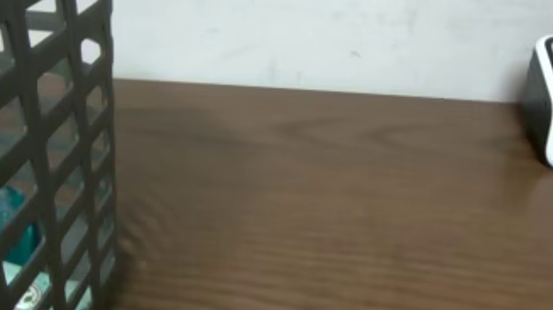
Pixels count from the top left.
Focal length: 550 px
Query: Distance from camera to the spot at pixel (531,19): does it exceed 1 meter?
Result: No
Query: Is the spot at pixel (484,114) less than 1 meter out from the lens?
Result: Yes
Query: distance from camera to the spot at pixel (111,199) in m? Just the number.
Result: 0.291
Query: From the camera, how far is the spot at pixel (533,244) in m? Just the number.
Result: 0.383
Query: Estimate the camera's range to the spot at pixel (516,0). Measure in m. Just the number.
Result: 0.549
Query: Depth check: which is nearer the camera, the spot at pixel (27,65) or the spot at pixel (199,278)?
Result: spot at pixel (27,65)
